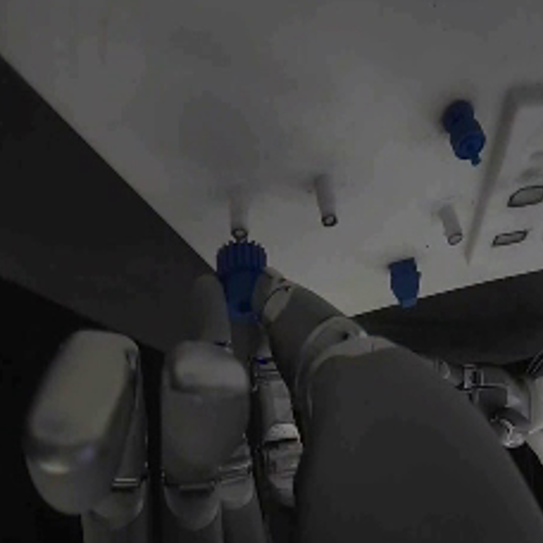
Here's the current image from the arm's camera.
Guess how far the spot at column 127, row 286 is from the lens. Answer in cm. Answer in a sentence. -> The depth of the spot at column 127, row 286 is 20.4 cm.
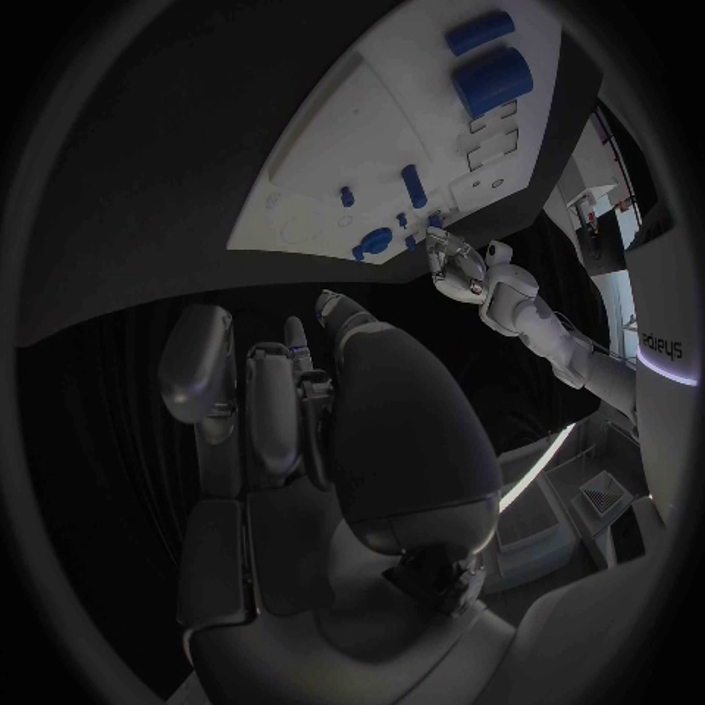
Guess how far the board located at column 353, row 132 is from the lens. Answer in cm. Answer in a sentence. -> The depth of the board located at column 353, row 132 is 11.7 cm.
